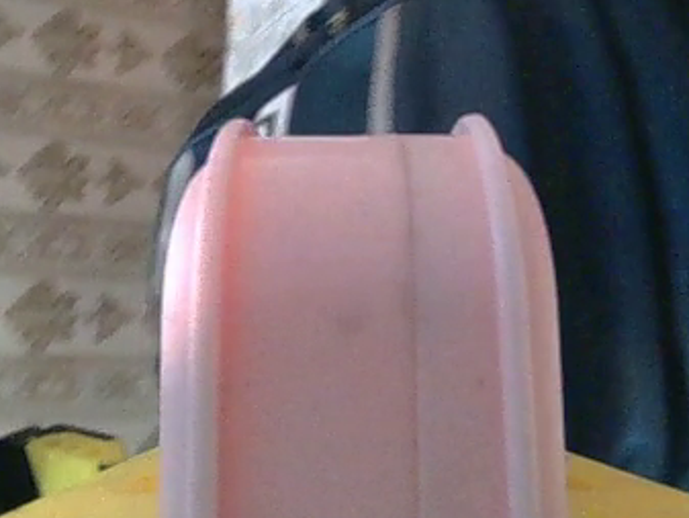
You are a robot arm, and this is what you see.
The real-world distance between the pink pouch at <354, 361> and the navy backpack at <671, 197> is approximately 8.4 inches.
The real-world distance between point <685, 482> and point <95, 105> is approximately 28.4 inches.
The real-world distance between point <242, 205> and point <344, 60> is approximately 12.7 inches.
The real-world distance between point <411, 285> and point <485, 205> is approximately 0.4 inches.
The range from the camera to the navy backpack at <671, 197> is 9.8 inches.
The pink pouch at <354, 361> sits 2.4 inches from the camera.
